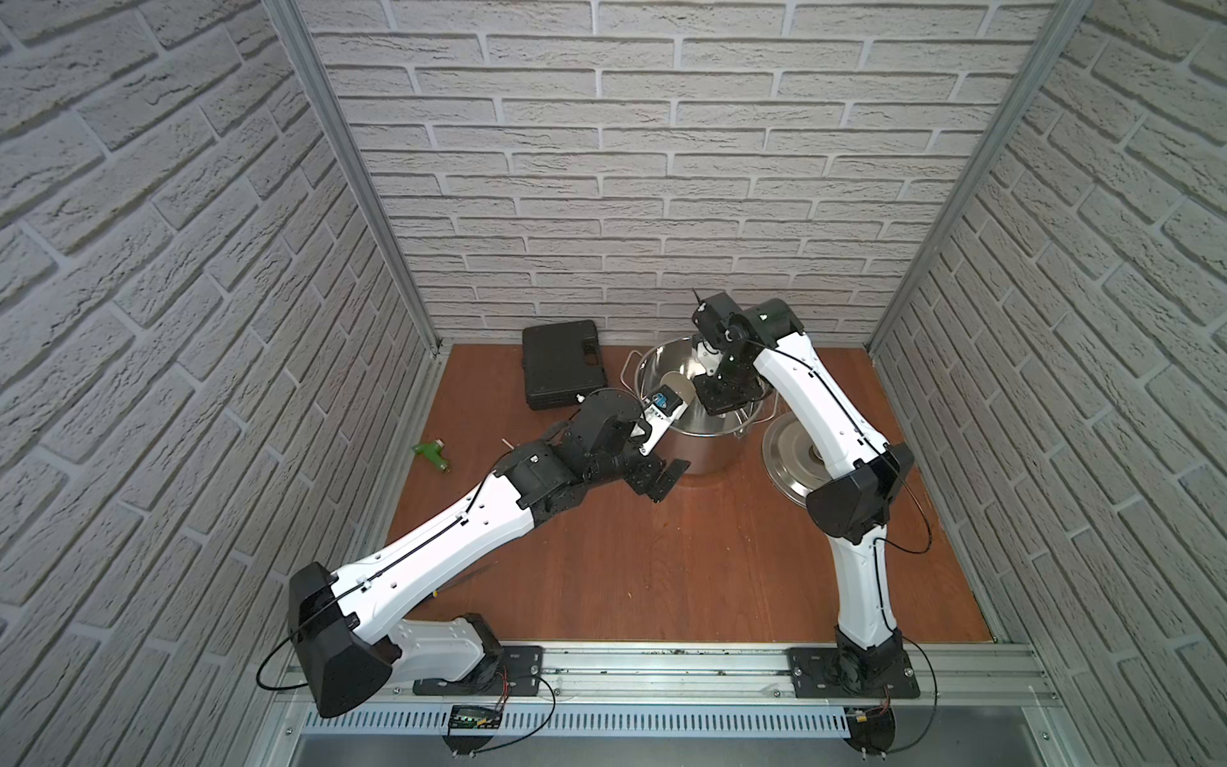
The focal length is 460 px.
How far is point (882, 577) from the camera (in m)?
0.616
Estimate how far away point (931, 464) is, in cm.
104.9
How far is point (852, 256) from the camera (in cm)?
106.7
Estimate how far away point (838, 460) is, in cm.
54.1
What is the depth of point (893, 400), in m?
1.185
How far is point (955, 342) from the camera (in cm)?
96.5
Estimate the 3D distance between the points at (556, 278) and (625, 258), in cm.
17.7
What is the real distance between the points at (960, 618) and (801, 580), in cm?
27.7
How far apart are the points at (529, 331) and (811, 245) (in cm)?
70.5
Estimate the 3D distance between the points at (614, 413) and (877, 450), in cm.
30.6
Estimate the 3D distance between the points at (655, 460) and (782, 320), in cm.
24.6
